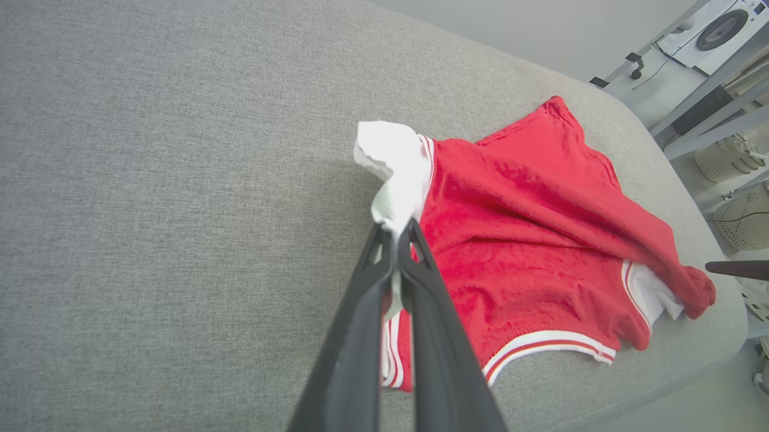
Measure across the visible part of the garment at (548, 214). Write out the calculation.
Real size ≈ 24.3 cm
Edge pixels: (510, 125), (612, 361)
Size in the image = √((612 − 510)² + (361 − 125)²) = 257 px
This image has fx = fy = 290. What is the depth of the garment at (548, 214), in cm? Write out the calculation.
Distance = focal length × real size ÷ size in the image = 290 × 24.3 ÷ 257 = 27.4 cm
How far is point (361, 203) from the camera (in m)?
0.217
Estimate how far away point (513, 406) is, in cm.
20.6
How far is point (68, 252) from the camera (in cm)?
14.3
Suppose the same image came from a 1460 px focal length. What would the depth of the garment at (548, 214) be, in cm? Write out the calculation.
Distance = focal length × real size ÷ size in the image = 1460 × 24.3 ÷ 257 = 138.0 cm
